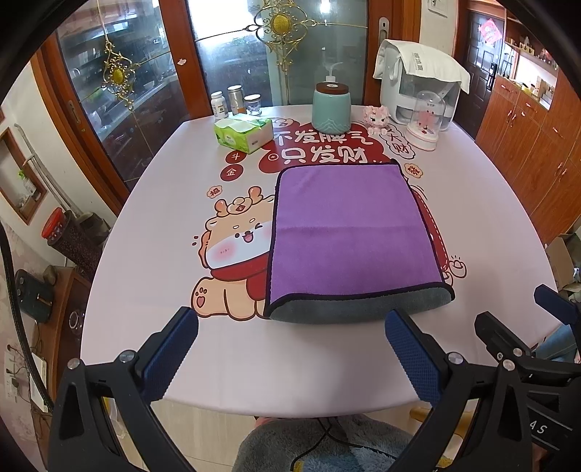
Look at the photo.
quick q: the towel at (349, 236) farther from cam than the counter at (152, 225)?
no
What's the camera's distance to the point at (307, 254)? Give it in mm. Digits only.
357
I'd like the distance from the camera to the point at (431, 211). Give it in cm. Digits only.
39.4
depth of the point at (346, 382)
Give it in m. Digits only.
0.250
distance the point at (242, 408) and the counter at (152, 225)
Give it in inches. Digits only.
15.9
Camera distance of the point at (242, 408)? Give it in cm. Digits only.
23.8
